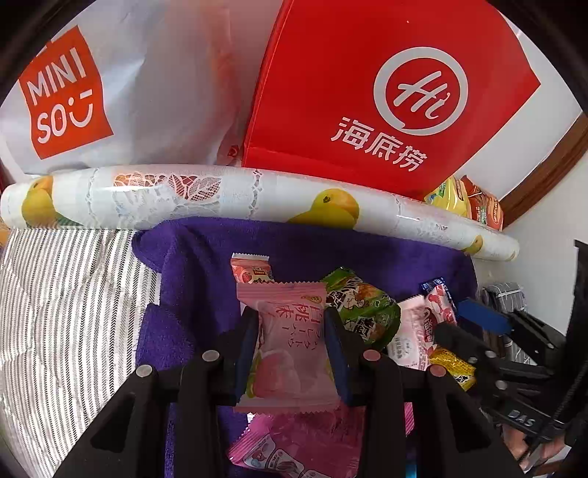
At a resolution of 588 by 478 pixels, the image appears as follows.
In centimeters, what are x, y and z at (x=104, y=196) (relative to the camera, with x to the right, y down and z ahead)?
(-12.7, -4.0, 11.2)

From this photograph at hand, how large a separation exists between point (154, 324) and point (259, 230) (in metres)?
0.095

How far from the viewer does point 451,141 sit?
0.152m

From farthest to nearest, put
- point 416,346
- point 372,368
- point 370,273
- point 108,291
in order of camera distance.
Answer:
point 370,273
point 416,346
point 108,291
point 372,368

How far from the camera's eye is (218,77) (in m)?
0.121

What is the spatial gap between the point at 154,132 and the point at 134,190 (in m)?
0.042

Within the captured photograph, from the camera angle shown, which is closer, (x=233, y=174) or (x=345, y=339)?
(x=345, y=339)

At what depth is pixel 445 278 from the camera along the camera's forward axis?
0.239m

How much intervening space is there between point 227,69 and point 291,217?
0.132 meters

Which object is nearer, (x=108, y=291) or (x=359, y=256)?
(x=108, y=291)

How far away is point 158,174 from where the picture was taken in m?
0.123

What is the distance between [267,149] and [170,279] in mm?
128

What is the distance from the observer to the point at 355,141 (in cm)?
16.7

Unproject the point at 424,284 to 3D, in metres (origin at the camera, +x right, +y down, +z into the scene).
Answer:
(0.154, 0.034, 0.226)

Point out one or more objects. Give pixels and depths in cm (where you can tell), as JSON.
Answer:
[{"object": "purple towel", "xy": [206, 279], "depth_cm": 15.1}, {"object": "white Miniso bag", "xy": [110, 85]}, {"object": "pink peach snack packet", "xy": [290, 342], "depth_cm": 10.1}, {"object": "green packet", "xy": [360, 309], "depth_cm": 14.4}, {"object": "rolled fruit-print cloth", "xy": [257, 199], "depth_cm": 14.5}, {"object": "red Hi bag", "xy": [386, 92], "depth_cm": 12.0}]

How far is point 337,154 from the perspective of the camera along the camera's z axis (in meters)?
0.182

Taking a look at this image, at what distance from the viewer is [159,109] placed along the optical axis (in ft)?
0.338

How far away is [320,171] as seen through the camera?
7.83 inches
